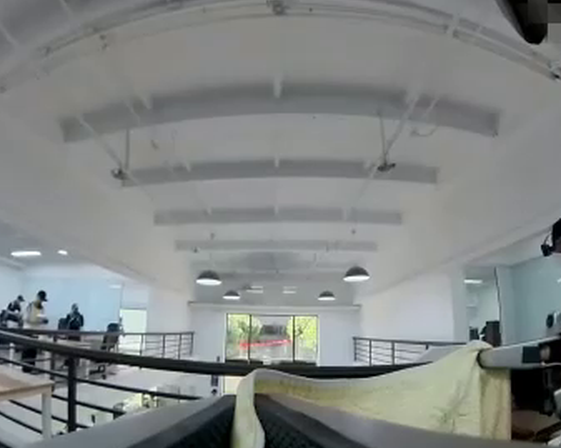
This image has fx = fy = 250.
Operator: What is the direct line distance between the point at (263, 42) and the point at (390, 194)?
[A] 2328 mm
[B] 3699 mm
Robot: [B]
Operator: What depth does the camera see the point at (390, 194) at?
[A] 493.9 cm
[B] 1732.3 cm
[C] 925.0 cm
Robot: [A]
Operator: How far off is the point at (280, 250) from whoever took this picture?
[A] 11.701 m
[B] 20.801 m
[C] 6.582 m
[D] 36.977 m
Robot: [C]
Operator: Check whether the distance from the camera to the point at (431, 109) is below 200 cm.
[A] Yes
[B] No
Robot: [B]
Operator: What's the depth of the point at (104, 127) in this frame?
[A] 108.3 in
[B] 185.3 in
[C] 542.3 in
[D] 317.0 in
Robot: [A]
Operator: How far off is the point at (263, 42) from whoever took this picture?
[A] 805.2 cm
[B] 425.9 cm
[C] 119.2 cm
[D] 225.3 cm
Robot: [D]
